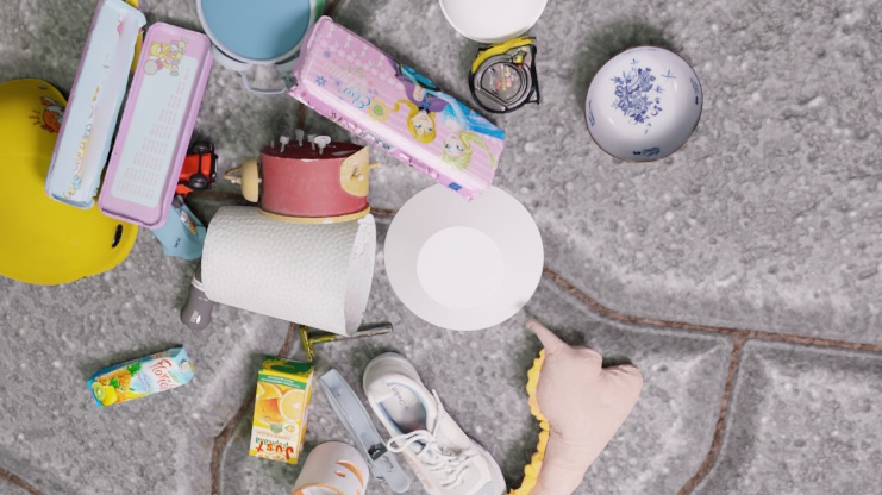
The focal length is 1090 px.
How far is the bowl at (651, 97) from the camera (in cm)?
108.1
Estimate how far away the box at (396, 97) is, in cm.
110.2
